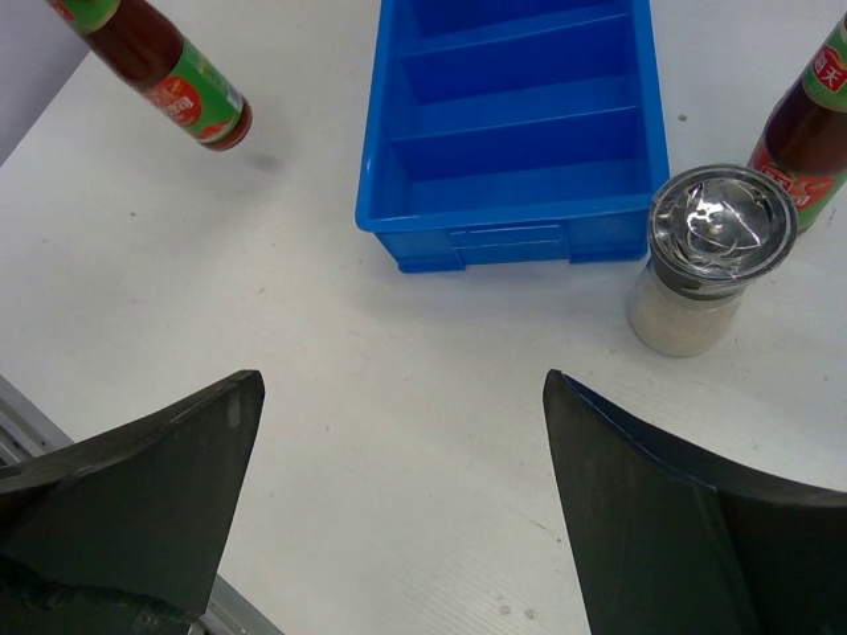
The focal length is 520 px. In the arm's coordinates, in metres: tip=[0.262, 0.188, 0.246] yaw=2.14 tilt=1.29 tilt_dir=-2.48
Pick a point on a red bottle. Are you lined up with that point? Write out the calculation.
Red bottle: pixel (134, 39)
Going straight down, the gripper lands at: (510, 472)
Error right in the picture ~ -0.204 m
Error up in the picture ~ 0.255 m
Picture right, in the arm's axes = (cos(yaw), sin(yaw)) = (cos(2.14), sin(2.14)) = (-0.539, 0.842)
Picture up, in the arm's axes = (-sin(yaw), cos(yaw)) = (-0.842, -0.539)
Move = error right * picture right + error up * picture up = -0.204 * (-0.539, 0.842) + 0.255 * (-0.842, -0.539) = (-0.105, -0.309) m
New position = tip + move = (0.262, 0.188) + (-0.105, -0.309) = (0.157, -0.121) m
Length of the move = sqrt((-0.105)**2 + (-0.309)**2) = 0.326 m
Lined up (within 0.02 m)? 0.326 >= 0.02, so no
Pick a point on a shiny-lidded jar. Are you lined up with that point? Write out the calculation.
Shiny-lidded jar: pixel (721, 228)
Going straight down, the gripper lands at: (510, 472)
Error right in the picture ~ 0.119 m
Error up in the picture ~ 0.090 m
Picture right, in the arm's axes = (cos(yaw), sin(yaw)) = (cos(2.14), sin(2.14)) = (-0.539, 0.842)
Picture up, in the arm's axes = (-sin(yaw), cos(yaw)) = (-0.842, -0.539)
Move = error right * picture right + error up * picture up = 0.119 * (-0.539, 0.842) + 0.090 * (-0.842, -0.539) = (-0.140, 0.052) m
New position = tip + move = (0.262, 0.188) + (-0.140, 0.052) = (0.122, 0.240) m
Length of the move = sqrt((-0.140)**2 + 0.052**2) = 0.149 m
Lined up (within 0.02 m)? 0.149 >= 0.02, so no
